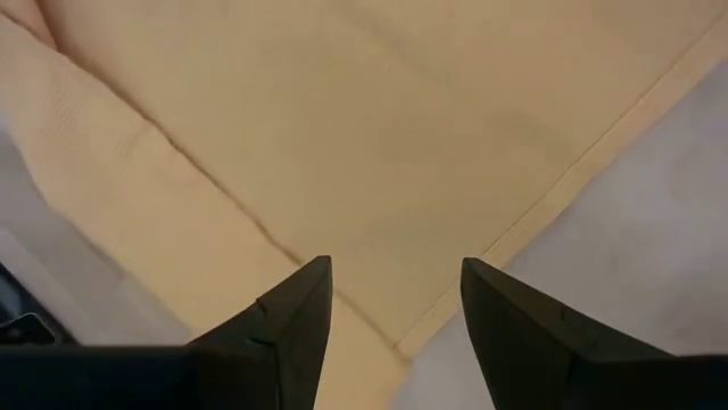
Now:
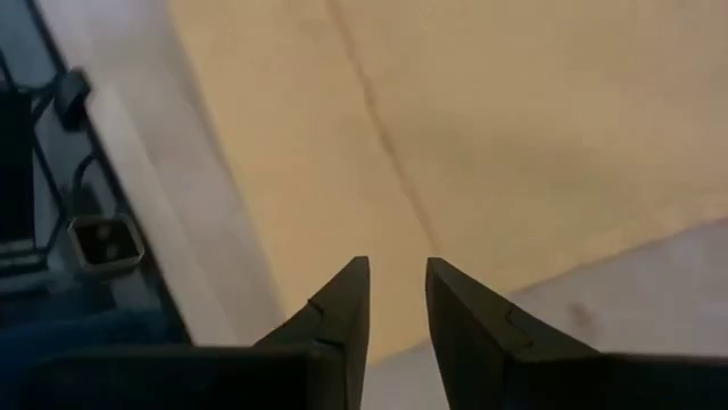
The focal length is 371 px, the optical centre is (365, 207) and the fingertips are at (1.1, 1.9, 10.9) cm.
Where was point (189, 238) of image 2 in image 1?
[92, 314]
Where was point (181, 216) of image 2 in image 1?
[80, 299]
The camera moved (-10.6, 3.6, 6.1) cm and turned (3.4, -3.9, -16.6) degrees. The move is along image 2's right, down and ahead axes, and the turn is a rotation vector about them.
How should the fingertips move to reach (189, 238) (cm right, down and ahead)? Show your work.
Match in image 1: (92, 314)
Lens distortion: small
With the camera's turn undone = (92, 314) rotated by (-3.4, 3.9, 16.6) degrees = (105, 256)
Parallax in x = 105 - 189 = -84 px
Pixels from centre = 105 - 365 = -260 px
Depth = (focal length * move right - pixels from centre * move ahead) / parallax = (371 * (-10.6) - (-260) * 6.1) / (-84) = (-3932.6 - (-1586)) / (-84) = -2346.6 / (-84) = 27.9 cm
Right of the camera = (x - centre x) * depth / focal length = (189 - 365) * 27.9 / 371 = -13.2 cm
Down from the camera = (y - centre y) * depth / focal length = (238 - 207) * 27.9 / 371 = 2.3 cm
Offset = (right, down, depth) - fingertips = (-13.2, 2.3, 27.9) - (1.1, 1.9, 10.9) = (-14.3, 0.4, 17.0) cm
Would the fingertips close on that exact spot? no
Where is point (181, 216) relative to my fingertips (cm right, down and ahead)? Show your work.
Match in image 1: (80, 299)
Lens distortion: small
With the camera's turn undone = (80, 299) rotated by (-3.4, 3.9, 16.6) degrees = (99, 238)
Parallax in x = 99 - 181 = -82 px
Pixels from centre = 99 - 365 = -266 px
Depth = (focal length * move right - pixels from centre * move ahead) / parallax = (371 * (-10.6) - (-266) * 6.1) / (-82) = (-3932.6 - (-1622.6)) / (-82) = -2310 / (-82) = 28.2 cm
Right of the camera = (x - centre x) * depth / focal length = (181 - 365) * 28.2 / 371 = -14.0 cm
Down from the camera = (y - centre y) * depth / focal length = (216 - 207) * 28.2 / 371 = 0.7 cm
Offset = (right, down, depth) - fingertips = (-14.0, 0.7, 28.2) - (1.1, 1.9, 10.9) = (-15.1, -1.2, 17.3) cm
Would the fingertips close on that exact spot? no
